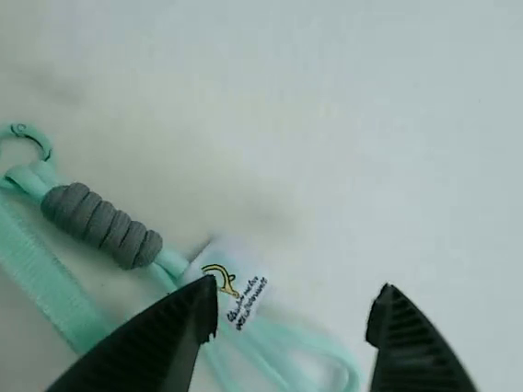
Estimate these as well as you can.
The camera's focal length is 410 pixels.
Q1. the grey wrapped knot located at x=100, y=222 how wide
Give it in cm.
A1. around 1.7 cm

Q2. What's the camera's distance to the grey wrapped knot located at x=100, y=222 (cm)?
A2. around 15.4 cm

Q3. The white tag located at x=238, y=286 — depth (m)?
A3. around 0.167 m

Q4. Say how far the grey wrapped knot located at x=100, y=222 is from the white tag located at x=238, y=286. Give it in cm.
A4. around 5.9 cm

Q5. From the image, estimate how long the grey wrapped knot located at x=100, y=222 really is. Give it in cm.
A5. around 4.5 cm

